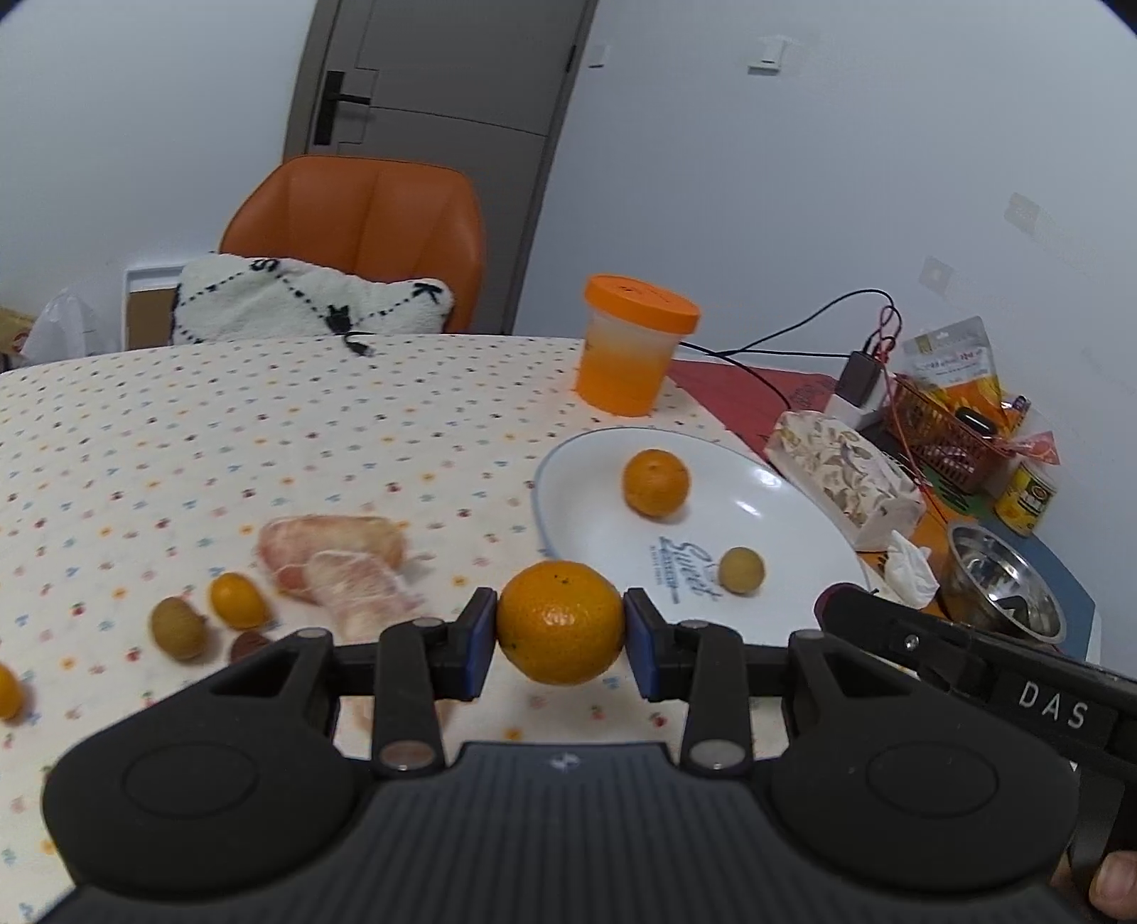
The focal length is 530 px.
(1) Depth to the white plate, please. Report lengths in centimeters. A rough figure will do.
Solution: 35 centimeters
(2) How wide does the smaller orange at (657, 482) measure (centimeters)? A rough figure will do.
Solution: 4 centimeters
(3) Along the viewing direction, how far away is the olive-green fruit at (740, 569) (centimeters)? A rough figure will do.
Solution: 28 centimeters
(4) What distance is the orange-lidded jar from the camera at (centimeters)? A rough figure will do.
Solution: 41 centimeters
